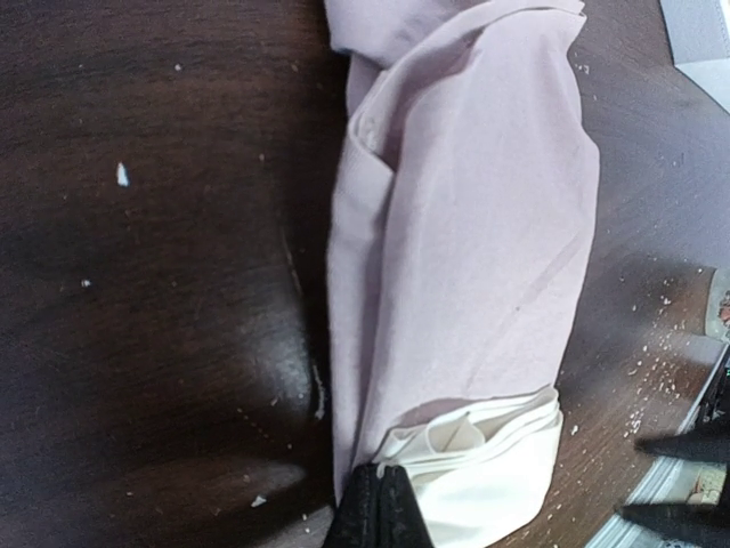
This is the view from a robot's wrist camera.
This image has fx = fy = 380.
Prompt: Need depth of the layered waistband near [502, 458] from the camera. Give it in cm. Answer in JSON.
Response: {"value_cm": 11}

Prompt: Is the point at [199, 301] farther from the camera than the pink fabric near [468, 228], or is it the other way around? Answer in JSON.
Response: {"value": "pink fabric near [468, 228]"}

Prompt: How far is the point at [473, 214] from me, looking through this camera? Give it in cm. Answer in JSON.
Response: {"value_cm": 9}

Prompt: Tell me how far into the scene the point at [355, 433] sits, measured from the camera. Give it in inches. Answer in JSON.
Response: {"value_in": 3}

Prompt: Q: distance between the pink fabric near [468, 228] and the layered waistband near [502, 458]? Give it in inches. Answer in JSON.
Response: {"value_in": 3}

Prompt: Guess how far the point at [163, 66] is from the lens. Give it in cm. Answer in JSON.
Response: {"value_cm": 6}

